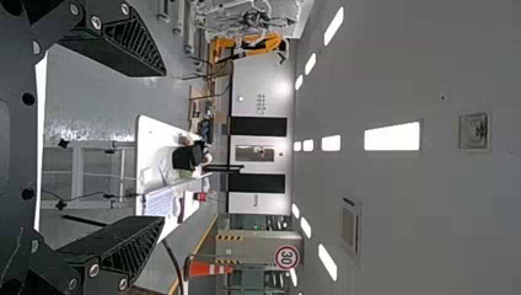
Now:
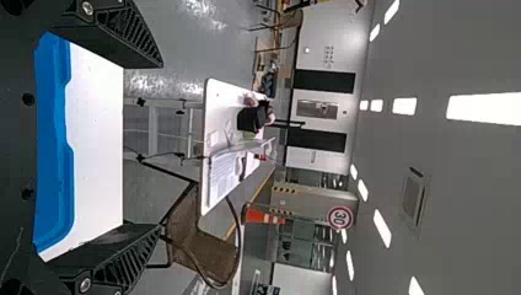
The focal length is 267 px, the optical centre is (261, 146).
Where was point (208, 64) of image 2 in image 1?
[141, 109]
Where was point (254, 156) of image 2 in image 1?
[193, 196]
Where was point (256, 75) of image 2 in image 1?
[191, 122]
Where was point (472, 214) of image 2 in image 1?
[398, 232]
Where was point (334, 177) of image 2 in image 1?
[278, 219]
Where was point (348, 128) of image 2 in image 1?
[285, 169]
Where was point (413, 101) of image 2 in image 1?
[337, 138]
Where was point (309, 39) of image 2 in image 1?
[241, 89]
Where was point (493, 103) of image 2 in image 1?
[396, 134]
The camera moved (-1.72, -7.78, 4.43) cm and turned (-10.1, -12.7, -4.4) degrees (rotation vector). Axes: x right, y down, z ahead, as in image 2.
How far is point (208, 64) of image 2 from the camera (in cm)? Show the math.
In image 1: (141, 109)
Lens distortion: small
Corrected for the turn = (141, 109) rotated by (10.1, 12.7, 4.4) degrees = (208, 57)
Parallax in y = 57 − 64 = -7 px, too small to triangulate
Depth by eye ≈ 278.0 cm
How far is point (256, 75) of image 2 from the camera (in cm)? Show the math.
In image 1: (191, 122)
Lens distortion: small
Corrected for the turn = (191, 122) rotated by (10.1, 12.7, 4.4) degrees = (254, 72)
Parallax in y = 72 − 75 = -3 px, too small to triangulate
Depth by eye ≈ 444.5 cm
